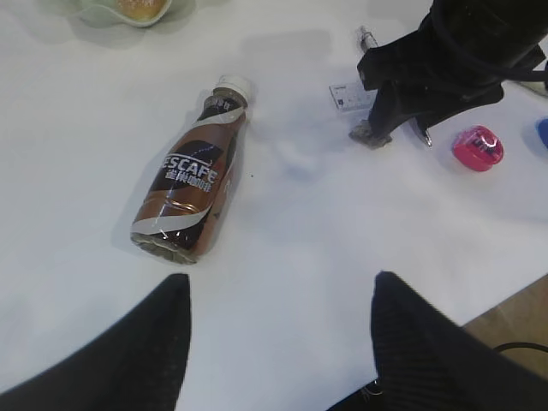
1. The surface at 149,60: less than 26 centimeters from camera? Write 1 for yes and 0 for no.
0
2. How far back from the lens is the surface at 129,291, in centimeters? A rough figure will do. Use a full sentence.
Along the camera's viewing axis, the surface at 129,291 is 33 centimeters out.
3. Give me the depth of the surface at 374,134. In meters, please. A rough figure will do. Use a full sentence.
The camera sees the surface at 374,134 at a depth of 0.37 meters.
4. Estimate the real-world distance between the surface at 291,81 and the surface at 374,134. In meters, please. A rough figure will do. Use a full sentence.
Between the surface at 291,81 and the surface at 374,134, the distance is 0.11 meters.
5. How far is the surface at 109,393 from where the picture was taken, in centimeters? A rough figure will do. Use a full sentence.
The surface at 109,393 sits 7 centimeters from the camera.
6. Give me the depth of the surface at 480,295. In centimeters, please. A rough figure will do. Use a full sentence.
The camera sees the surface at 480,295 at a depth of 36 centimeters.
